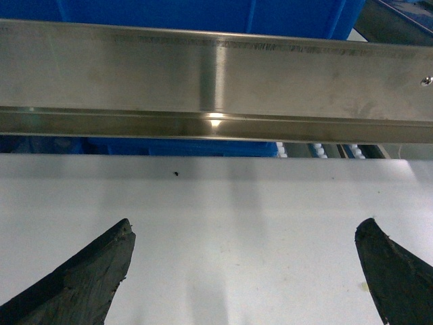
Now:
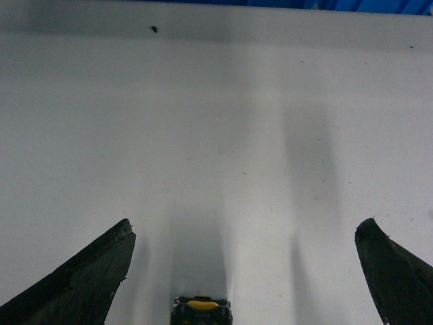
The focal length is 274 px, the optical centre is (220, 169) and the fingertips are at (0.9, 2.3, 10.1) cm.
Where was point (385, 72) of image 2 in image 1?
[319, 194]
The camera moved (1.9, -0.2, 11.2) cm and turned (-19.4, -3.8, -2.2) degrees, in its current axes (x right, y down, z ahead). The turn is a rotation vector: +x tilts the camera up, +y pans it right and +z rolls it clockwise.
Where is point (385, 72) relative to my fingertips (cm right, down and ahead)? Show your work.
In image 1: (319, 194)
Lens distortion: small
Without the rotation = (319, 194) rotated by (19.4, 3.8, 2.2) degrees = (344, 104)
Parallax in x = 344 - 385 = -41 px
Pixels from centre = 344 - 220 = 124 px
Depth = (focal length · move right - pixels from centre · move ahead) / parallax = (274 · 1.9 - 124 · 11.2) / (-41) = (520.6 - 1388.8) / (-41) = -868.2 / (-41) = 21.2 cm
Right of the camera ≈ 13.0 cm
Down from the camera ≈ -7.6 cm
From the fingertips = (right, down, depth) - fingertips = (13.0, -7.6, 21.2) - (0.9, 2.3, 10.1) = (12.1, -9.9, 11.1) cm
Is that point where the fingertips would close? no
